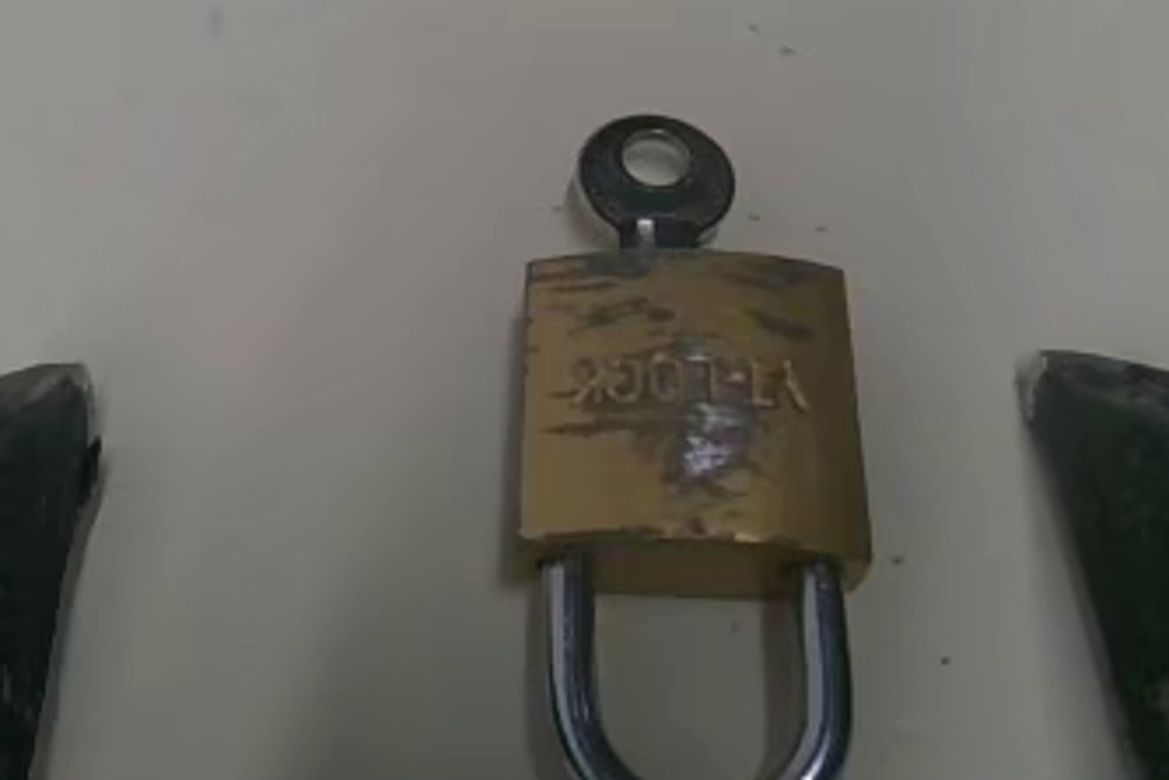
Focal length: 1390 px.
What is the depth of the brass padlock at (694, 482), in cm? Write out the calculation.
Actual span ≈ 2.3 cm
Edge pixels: (519, 482), (862, 482)
Apparent span = 862 - 519 = 343 px
Distance from the camera = focal length * actual span / apparent span = 1390 * 2.3 / 343 = 9.3 cm
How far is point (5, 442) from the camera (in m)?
0.082
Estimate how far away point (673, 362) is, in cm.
9.5
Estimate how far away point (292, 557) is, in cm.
10.1
